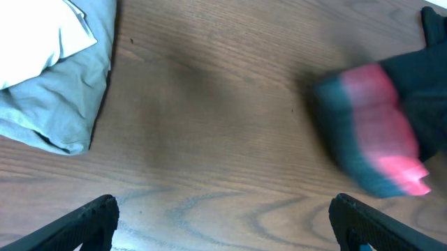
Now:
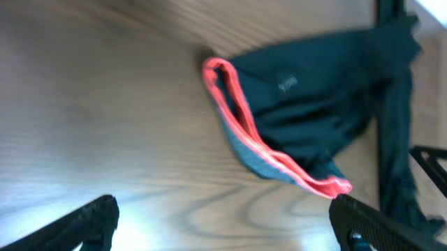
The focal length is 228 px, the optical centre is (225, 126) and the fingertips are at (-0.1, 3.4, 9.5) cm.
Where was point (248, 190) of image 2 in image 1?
[311, 200]
